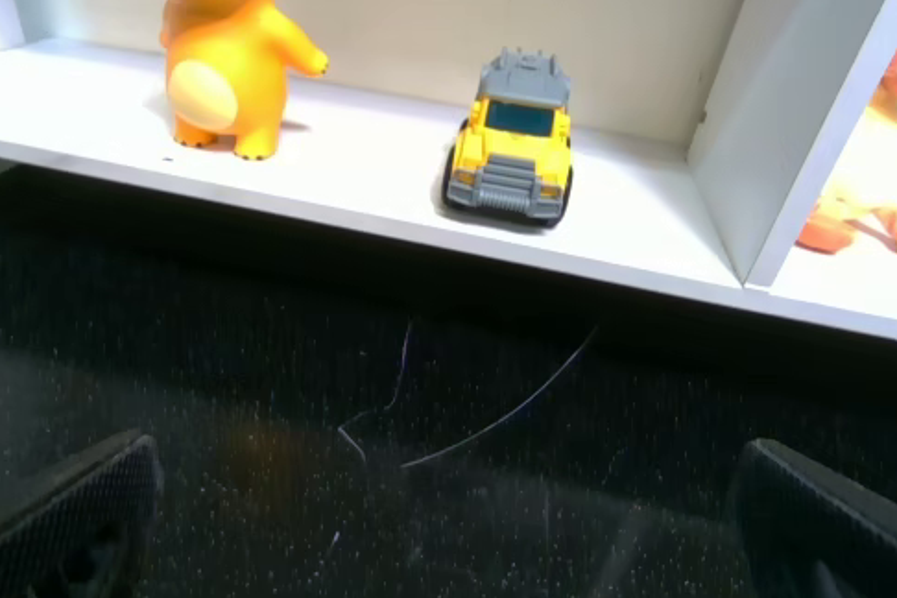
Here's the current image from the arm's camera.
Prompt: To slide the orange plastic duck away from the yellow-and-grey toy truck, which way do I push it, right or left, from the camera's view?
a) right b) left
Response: b) left

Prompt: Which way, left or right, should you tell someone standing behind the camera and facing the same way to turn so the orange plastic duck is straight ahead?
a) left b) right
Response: a) left

